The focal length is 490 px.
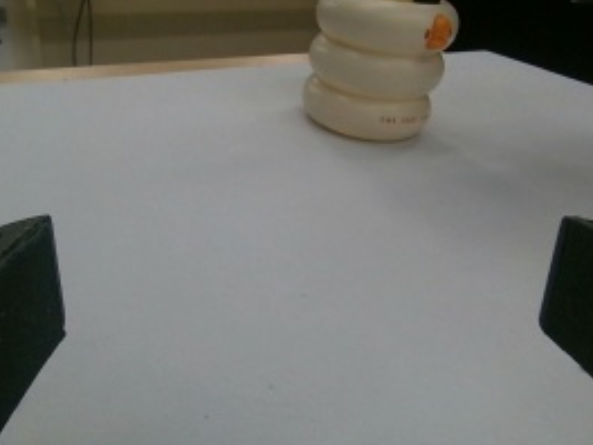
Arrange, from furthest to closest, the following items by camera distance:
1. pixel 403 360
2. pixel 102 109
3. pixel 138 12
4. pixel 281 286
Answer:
pixel 138 12, pixel 102 109, pixel 281 286, pixel 403 360

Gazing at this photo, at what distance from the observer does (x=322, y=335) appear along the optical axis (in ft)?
0.66

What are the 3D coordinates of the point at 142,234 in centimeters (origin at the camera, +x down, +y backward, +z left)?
(0.6, -23.7, 7.7)

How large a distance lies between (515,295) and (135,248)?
185 mm

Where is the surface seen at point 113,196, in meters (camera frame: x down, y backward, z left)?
(-0.014, -0.261, 0.101)

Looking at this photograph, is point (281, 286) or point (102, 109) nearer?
point (281, 286)

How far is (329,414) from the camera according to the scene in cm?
16.9

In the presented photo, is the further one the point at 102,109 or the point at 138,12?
the point at 138,12

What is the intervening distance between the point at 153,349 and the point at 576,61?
36.97 inches

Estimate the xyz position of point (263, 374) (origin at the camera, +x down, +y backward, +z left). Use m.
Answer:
(0.056, -0.179, 0.012)

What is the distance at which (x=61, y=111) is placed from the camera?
34.5 cm

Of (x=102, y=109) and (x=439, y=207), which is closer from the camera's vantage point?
(x=439, y=207)

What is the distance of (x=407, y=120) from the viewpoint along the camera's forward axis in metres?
0.37

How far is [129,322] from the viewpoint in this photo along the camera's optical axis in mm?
188

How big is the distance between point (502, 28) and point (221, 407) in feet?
3.41

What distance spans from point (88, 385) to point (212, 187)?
0.15 metres

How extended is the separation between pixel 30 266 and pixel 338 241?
0.637ft

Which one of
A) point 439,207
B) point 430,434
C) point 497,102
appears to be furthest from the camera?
point 497,102

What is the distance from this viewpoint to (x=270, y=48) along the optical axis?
171.3 cm

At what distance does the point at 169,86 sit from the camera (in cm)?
42.7

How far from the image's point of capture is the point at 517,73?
24.81 inches

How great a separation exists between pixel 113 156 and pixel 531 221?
264 millimetres

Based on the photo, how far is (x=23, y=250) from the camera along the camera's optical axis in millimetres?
76
